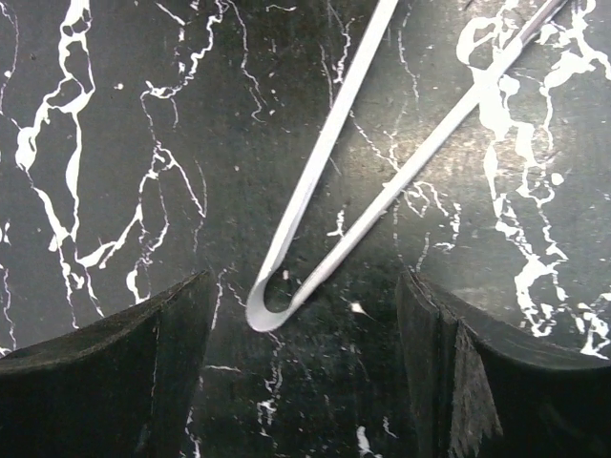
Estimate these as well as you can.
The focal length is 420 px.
Please tell me the depth of the spot at pixel (311, 413) as seen from the camera. (in mm) No need to be exact. Leave out the unit. 183
Range to the spot at pixel (459, 225) in mm? No need to be exact. Leave out the unit. 170
What distance separates the spot at pixel (492, 240) from the camera in mm? No need to be exact. Leave out the unit. 168
Where along the depth axis is the spot at pixel (540, 337), counting from the camera in mm? No need to be exact. Leave out the unit. 164
Find the distance between the spot at pixel (375, 49) and the camera. (in mm) No need to be exact. Leave out the unit. 177
